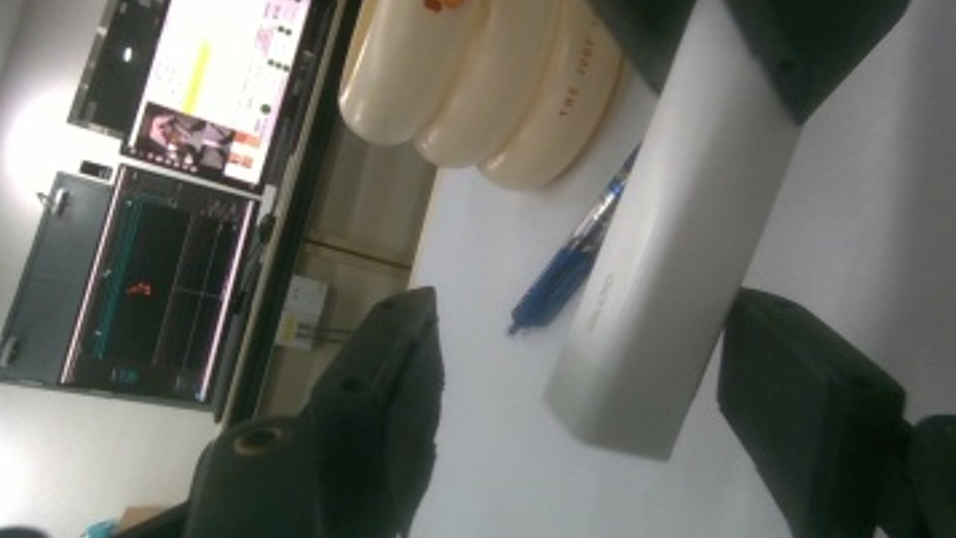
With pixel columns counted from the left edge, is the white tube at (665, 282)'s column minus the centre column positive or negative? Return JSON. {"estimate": "positive"}
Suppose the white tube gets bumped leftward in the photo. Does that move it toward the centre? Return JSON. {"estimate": "yes"}
